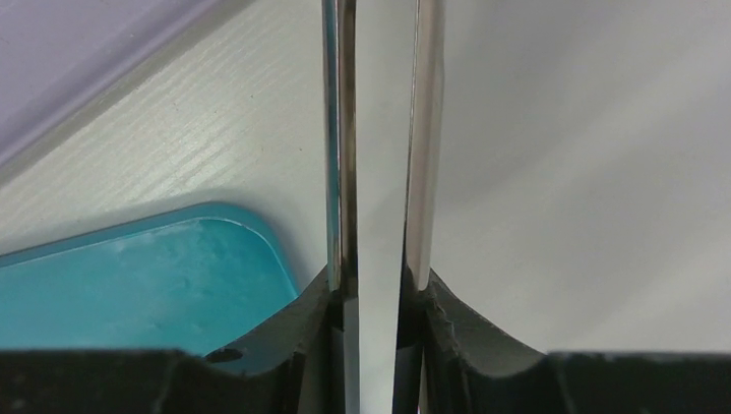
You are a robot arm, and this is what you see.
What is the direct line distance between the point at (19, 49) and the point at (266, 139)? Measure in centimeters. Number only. 7.2
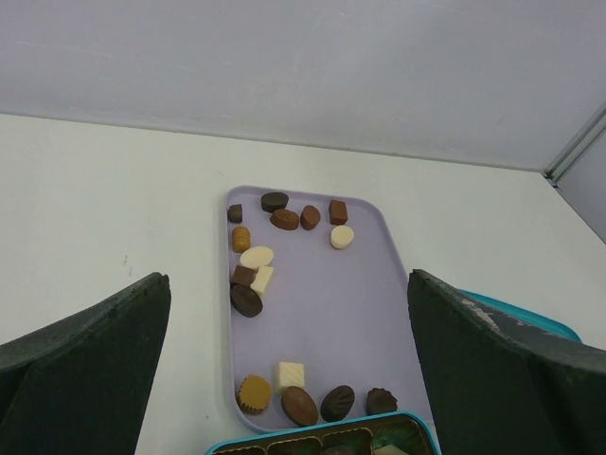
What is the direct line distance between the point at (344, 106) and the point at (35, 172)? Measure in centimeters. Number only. 44.7
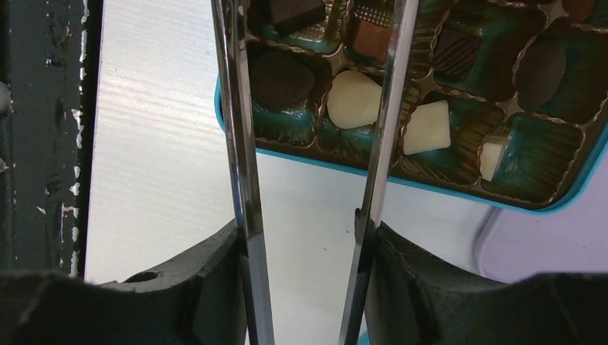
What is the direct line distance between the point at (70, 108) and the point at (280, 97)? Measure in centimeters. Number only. 13.0
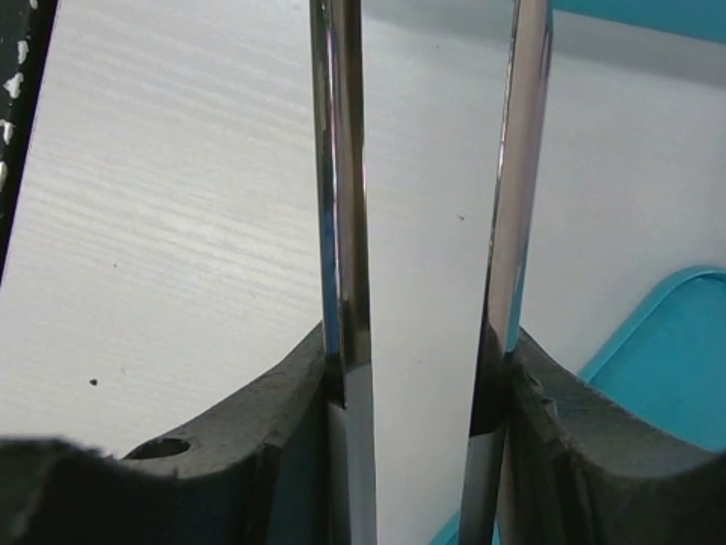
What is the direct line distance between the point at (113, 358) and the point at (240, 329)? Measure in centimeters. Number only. 5.0
